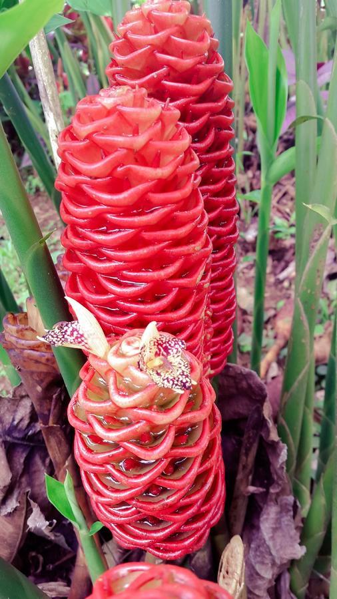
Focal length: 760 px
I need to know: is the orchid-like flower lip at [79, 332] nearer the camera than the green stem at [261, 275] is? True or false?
true
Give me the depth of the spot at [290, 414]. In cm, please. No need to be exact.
56 cm
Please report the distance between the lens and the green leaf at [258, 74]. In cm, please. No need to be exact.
58 cm
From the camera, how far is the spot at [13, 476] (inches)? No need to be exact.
21 in
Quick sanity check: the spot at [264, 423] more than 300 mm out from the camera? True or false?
true
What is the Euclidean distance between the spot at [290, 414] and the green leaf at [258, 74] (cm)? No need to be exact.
26 cm
